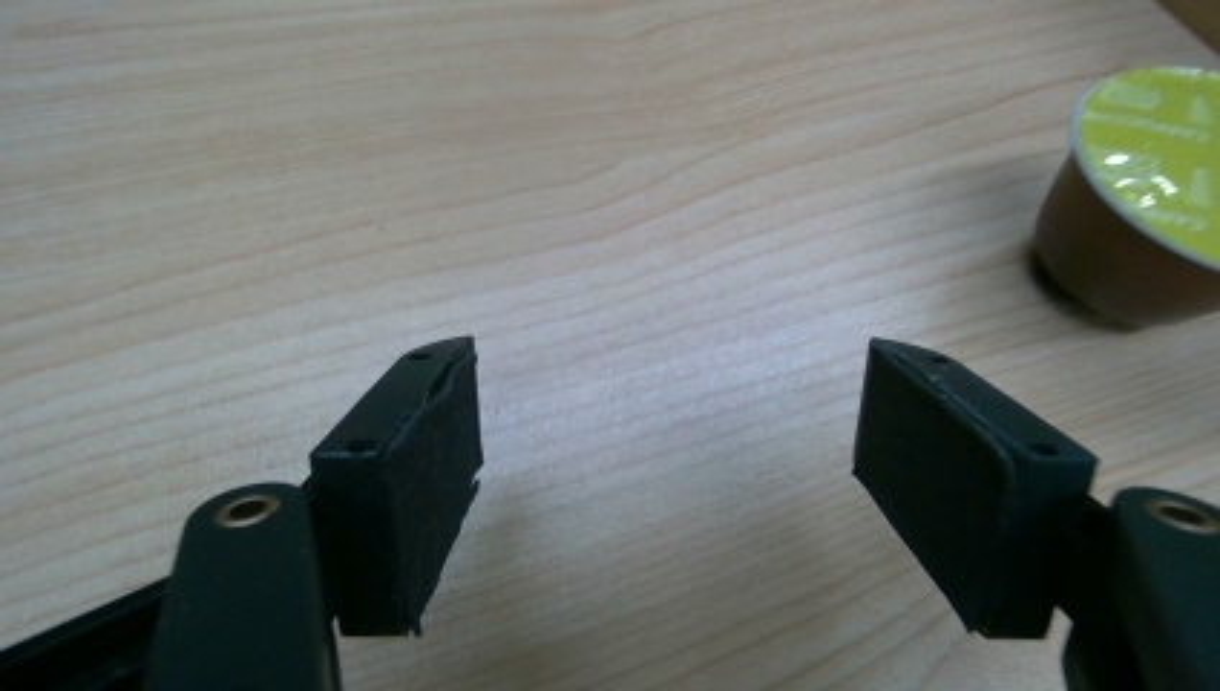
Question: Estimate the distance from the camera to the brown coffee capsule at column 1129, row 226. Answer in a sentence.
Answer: It's roughly 10.9 centimeters from the lens.

